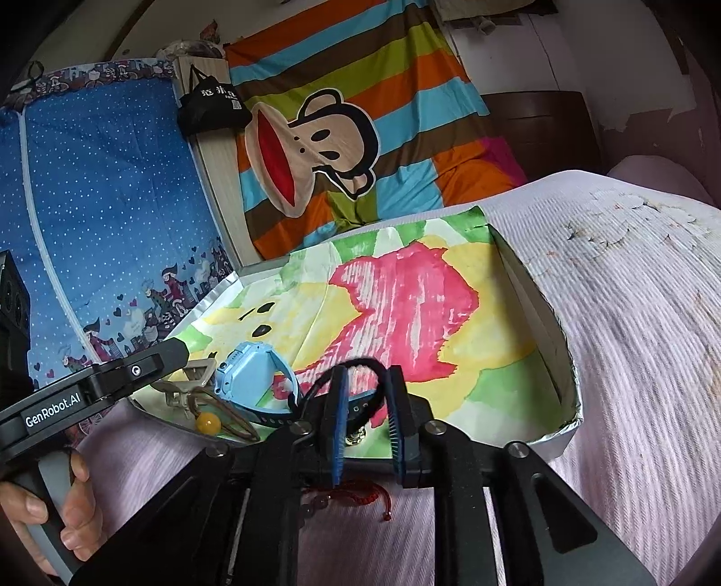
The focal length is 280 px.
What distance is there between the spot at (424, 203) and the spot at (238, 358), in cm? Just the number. 101.2
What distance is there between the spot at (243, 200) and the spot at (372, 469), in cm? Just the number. 142.9
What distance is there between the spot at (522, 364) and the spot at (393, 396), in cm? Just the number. 10.1
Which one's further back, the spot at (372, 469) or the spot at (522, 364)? spot at (522, 364)
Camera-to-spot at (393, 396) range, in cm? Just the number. 9.6
